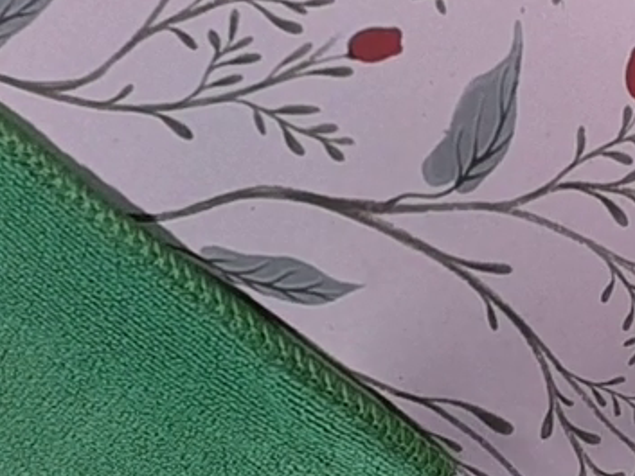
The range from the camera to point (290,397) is 118 mm.
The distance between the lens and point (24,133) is 113 mm.
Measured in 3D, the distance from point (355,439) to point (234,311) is 35 mm.
